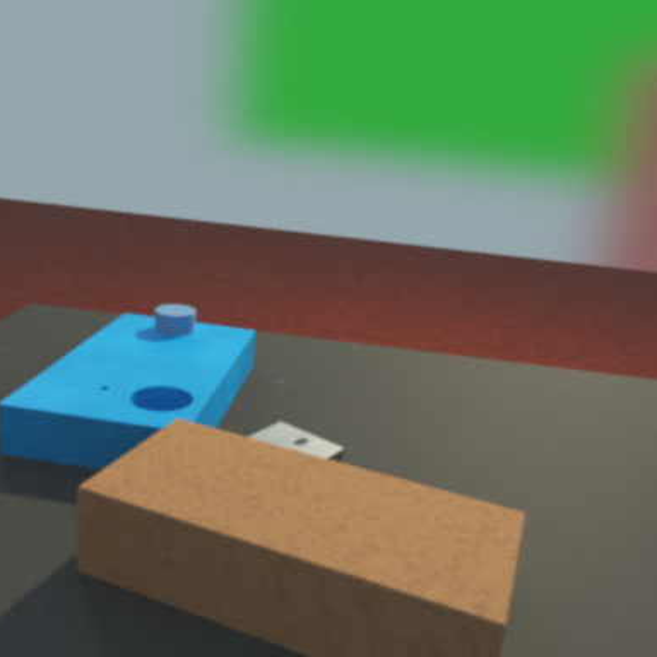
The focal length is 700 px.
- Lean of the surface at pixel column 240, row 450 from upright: 90°
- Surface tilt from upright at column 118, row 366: 90°
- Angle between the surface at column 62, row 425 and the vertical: 0°
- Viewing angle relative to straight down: 72°
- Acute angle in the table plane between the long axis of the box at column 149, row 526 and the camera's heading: 72°
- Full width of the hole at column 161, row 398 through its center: 43 mm
